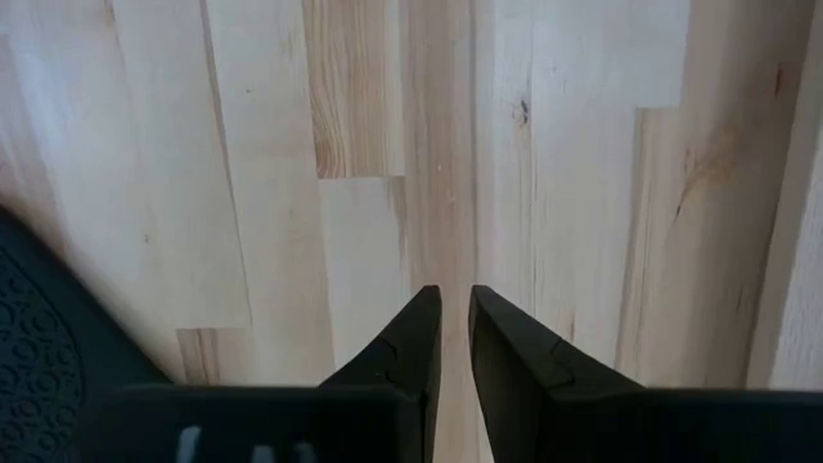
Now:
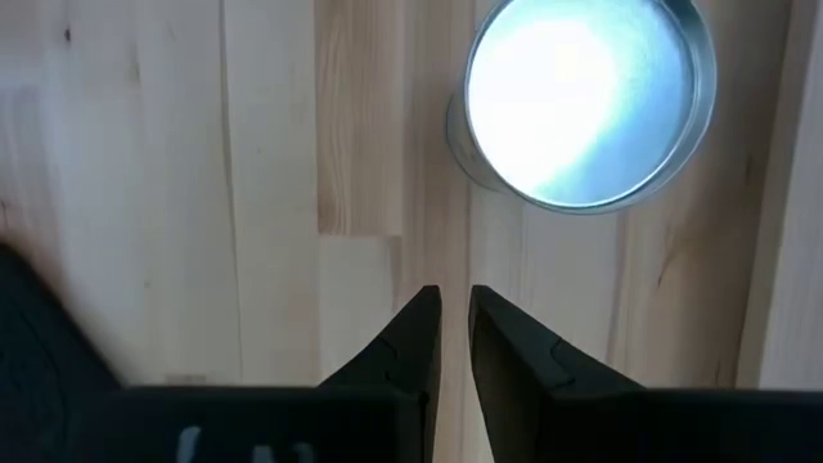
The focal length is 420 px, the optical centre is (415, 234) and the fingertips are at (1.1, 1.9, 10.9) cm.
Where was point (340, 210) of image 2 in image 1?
[338, 151]
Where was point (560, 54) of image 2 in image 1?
out of view
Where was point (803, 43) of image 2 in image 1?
out of view
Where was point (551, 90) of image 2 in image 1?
out of view
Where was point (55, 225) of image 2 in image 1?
[47, 181]
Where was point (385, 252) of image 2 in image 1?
[388, 194]
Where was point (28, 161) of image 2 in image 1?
[10, 114]
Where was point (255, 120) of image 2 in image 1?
[241, 59]
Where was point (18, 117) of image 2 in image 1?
out of view
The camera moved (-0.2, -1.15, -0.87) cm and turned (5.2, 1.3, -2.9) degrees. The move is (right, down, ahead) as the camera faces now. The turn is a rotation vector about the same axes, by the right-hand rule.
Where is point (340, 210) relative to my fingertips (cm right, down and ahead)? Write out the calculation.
Same point in image 1: (338, 151)
Lens distortion: small
Without the rotation = (338, 151) rotated by (-5.2, -1.3, 2.9) degrees = (333, 186)
Disparity in y = 186 − 210 = -24 px
Pixels from centre = 186 − 234 = -48 px
Depth = (focal length × move down − pixels from centre × move ahead) / disparity = (420 × (-1.15) − (-48) × (-0.87)) / (-24) = (-483 − 41.76) / (-24) = -524.76 / (-24) = 21.9 cm
Right of the camera = (x − centre x) × depth / focal length = (340 − 415) × 21.9 / 420 = -3.9 cm
Down from the camera = (y − centre y) × depth / focal length = (210 − 234) × 21.9 / 420 = -1.3 cm
Offset = (right, down, depth) − fingertips = (-3.9, -1.3, 21.9) − (1.1, 1.9, 10.9) = (-5.0, -3.2, 11.0) cm
Is that point where the fingertips would close? no
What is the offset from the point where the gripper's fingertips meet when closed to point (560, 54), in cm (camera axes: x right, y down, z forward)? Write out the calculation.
Same point in image 1: out of view, so can't triangulate
Estimated depth ≈ 11.3 cm
Right of the camera = (x − centre x) × depth / focal length = (560 − 415) × 11.3 / 420 = 3.9 cm
Down from the camera = (y − centre y) × depth / focal length = (54 − 234) × 11.3 / 420 = -4.8 cm
Offset = (right, down, depth) − fingertips = (3.9, -4.8, 11.3) − (1.1, 1.9, 10.9) = (2.8, -6.7, 0.4) cm
Is that point where the fingertips would close? no
